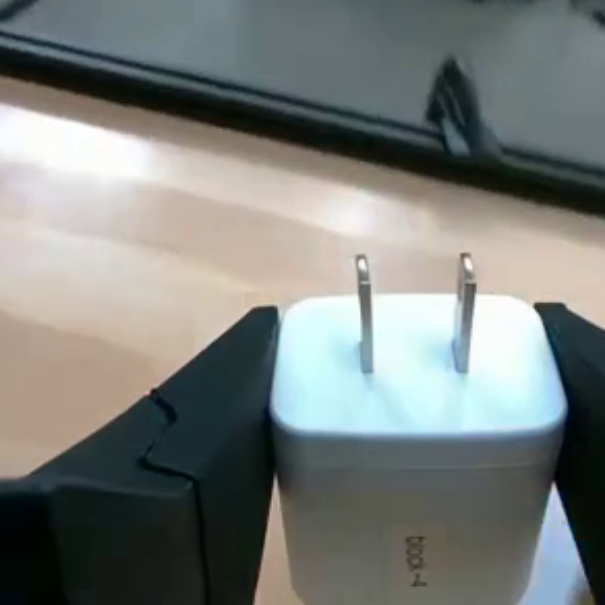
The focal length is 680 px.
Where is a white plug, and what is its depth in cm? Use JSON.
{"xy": [415, 405], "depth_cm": 8.2}
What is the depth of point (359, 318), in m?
0.095
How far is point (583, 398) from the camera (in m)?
0.083
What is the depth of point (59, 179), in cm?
30.4
